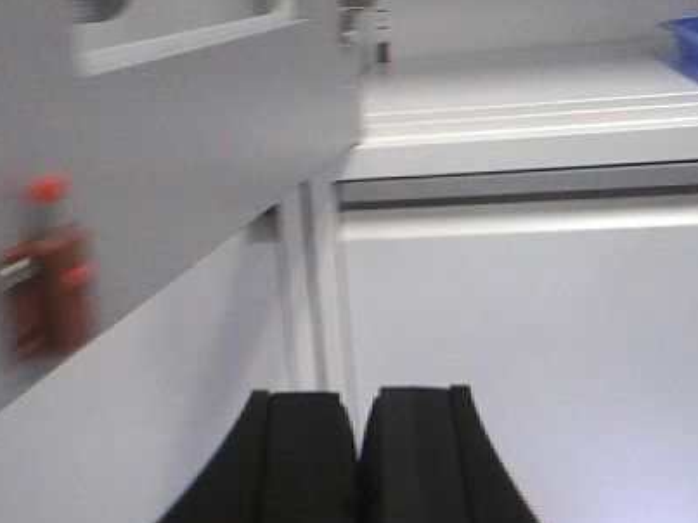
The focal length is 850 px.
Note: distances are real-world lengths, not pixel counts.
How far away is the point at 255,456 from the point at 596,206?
563 mm

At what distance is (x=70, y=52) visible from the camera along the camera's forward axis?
28.4 centimetres

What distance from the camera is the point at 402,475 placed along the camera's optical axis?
9.4 centimetres

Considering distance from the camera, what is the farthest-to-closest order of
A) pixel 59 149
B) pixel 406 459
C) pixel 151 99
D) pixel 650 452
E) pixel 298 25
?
pixel 650 452
pixel 298 25
pixel 151 99
pixel 59 149
pixel 406 459

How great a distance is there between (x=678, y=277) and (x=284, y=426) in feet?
1.892

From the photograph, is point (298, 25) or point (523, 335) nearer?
point (298, 25)

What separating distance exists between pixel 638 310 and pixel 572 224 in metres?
0.083

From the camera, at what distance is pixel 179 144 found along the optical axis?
361 mm

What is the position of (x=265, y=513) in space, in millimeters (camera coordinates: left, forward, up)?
(9, 89, -26)

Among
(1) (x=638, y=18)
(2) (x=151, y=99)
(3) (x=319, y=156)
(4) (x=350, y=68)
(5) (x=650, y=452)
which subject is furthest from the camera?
(1) (x=638, y=18)

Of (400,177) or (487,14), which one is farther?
(487,14)

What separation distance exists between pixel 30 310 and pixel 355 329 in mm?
428

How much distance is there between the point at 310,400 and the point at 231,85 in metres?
0.322

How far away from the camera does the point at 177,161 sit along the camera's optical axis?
35.9 cm

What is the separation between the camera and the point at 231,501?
9.1cm

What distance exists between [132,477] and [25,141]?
0.552 metres

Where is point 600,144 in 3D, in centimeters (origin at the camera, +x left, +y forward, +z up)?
(-17.7, 59.9, 8.2)

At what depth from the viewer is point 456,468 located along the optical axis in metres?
0.096

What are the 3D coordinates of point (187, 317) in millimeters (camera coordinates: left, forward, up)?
(131, 700, -46)

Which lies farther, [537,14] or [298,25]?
[537,14]

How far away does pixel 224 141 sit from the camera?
1.326ft

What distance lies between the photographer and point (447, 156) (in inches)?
24.33

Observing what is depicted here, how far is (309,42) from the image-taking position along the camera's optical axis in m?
0.527
